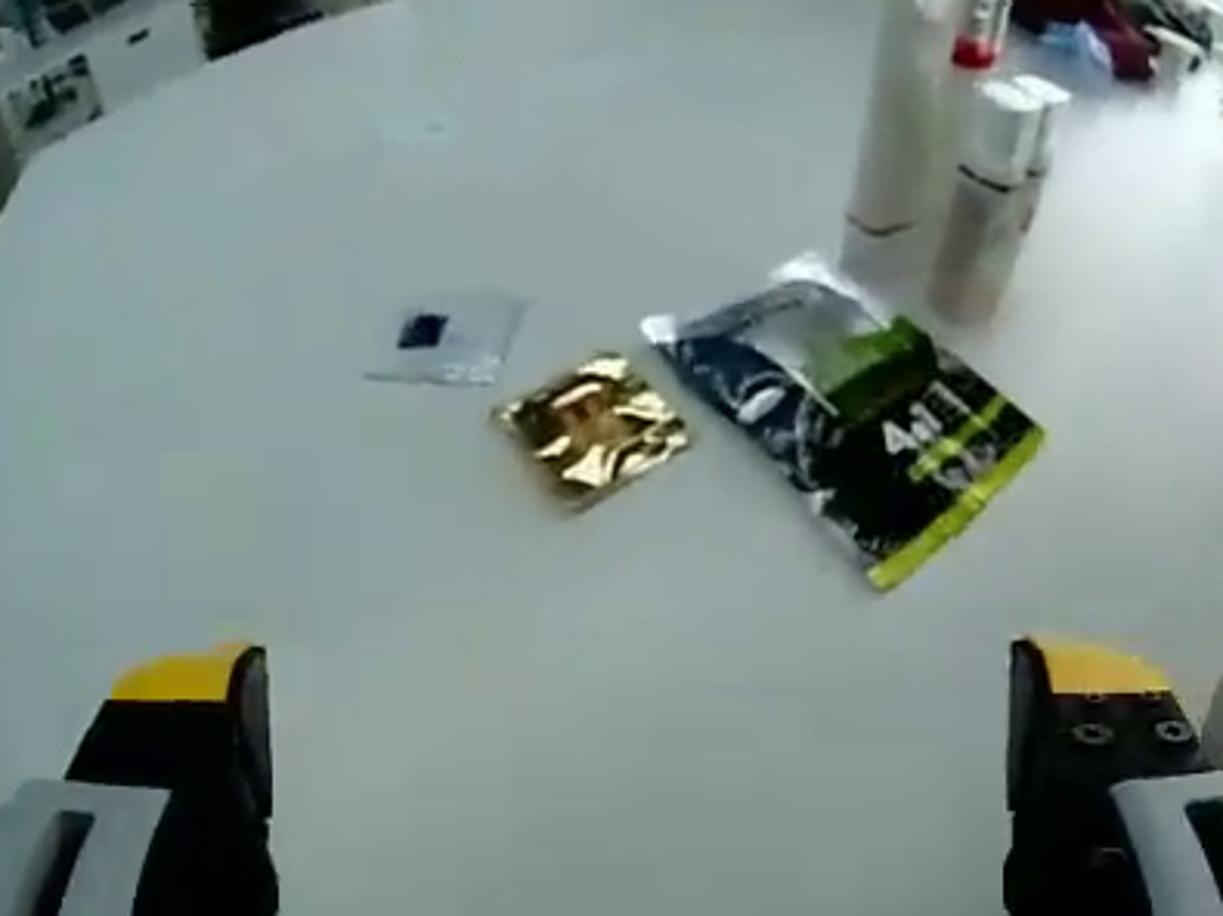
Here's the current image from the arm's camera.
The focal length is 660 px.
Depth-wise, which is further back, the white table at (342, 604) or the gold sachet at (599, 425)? gold sachet
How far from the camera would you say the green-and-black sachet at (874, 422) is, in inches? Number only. 10.2
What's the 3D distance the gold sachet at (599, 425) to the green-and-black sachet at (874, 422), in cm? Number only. 11.5
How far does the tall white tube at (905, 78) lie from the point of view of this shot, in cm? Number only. 24.9
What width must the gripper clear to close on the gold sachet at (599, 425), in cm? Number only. 5.7
